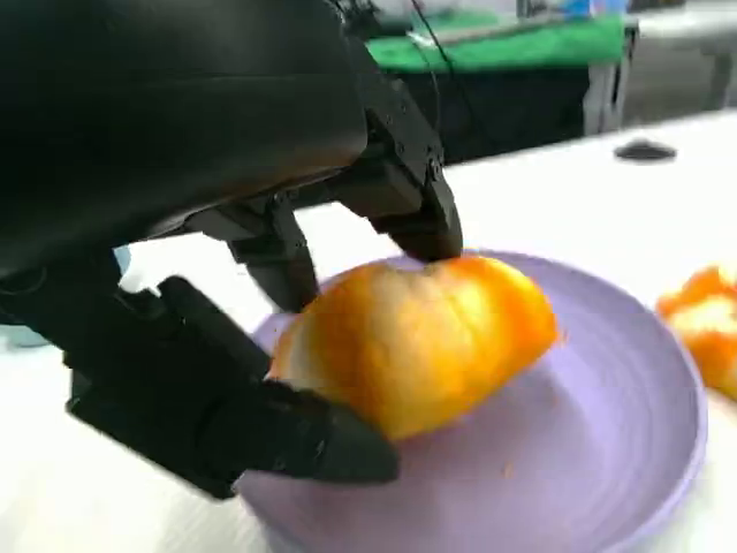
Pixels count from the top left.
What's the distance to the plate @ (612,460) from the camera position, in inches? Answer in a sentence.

The plate @ (612,460) has a depth from the camera of 6.7 in.

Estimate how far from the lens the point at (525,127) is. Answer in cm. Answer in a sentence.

The depth of the point at (525,127) is 78.8 cm.

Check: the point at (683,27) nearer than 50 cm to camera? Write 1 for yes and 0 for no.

0

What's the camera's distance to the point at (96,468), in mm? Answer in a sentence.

Along the camera's viewing axis, the point at (96,468) is 211 mm out.

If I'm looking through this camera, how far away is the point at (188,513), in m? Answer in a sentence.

Looking through the camera, the point at (188,513) is about 0.184 m away.

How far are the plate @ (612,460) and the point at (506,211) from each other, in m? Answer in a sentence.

The distance from the plate @ (612,460) to the point at (506,211) is 0.264 m.

